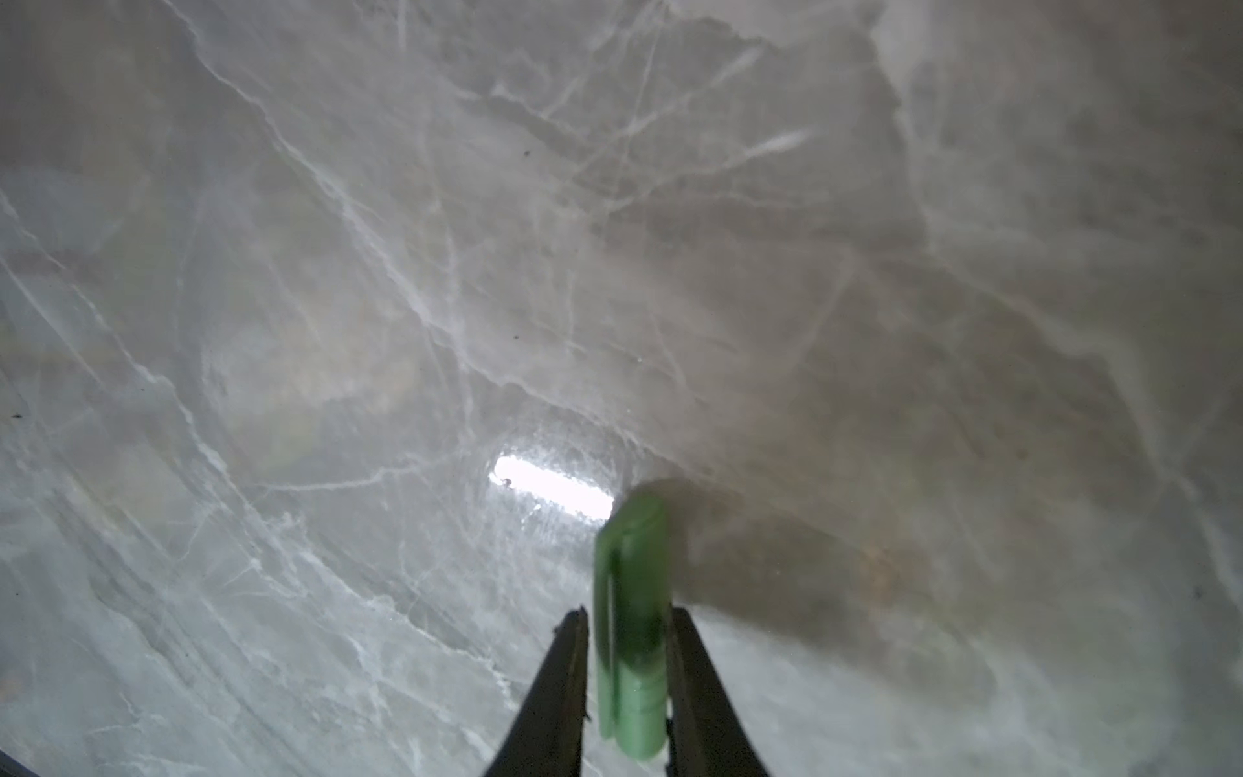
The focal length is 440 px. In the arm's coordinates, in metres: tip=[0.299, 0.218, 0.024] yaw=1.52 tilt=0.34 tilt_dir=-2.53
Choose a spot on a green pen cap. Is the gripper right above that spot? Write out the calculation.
Green pen cap: at (632, 540)
Where the gripper would land: (623, 629)
Error right in the picture ≈ 0.000 m
Error up in the picture ≈ 0.018 m
Picture right, in the arm's axes = (cos(yaw), sin(yaw)) = (cos(1.52), sin(1.52)) = (0.051, 0.999)
Picture up, in the arm's axes = (-sin(yaw), cos(yaw)) = (-0.999, 0.051)
Move = error right × picture right + error up × picture up = 0.000 × (0.051, 0.999) + 0.018 × (-0.999, 0.051) = (-0.018, 0.001) m
New position = tip + move = (0.299, 0.218) + (-0.018, 0.001) = (0.281, 0.219) m
Length of the move = √((-0.018)² + 0.001²) = 0.018 m
Lined up (within 0.02 m)? 0.018 < 0.02, so yes
